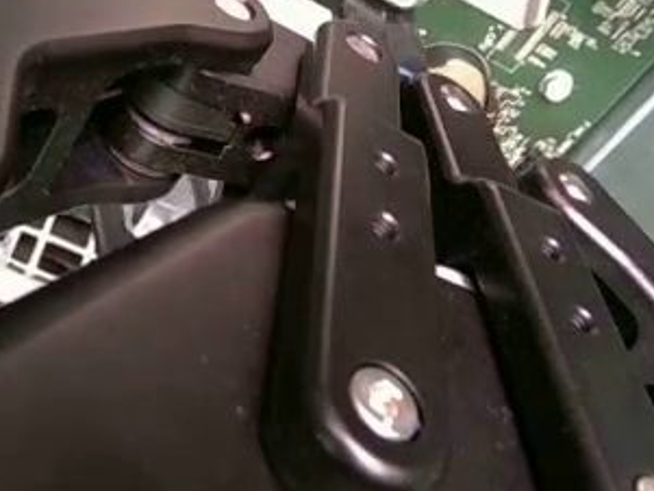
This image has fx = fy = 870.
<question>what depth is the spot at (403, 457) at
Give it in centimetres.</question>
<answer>About 6.8 centimetres</answer>
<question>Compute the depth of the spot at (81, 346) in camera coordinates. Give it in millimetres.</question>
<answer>About 68 millimetres</answer>
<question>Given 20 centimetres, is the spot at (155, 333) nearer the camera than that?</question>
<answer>Yes</answer>
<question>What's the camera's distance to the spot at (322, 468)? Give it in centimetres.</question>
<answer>About 6.6 centimetres</answer>
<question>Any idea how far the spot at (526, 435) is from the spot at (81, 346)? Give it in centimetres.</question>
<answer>About 4.4 centimetres</answer>
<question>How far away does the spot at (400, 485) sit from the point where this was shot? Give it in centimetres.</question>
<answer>About 6.7 centimetres</answer>
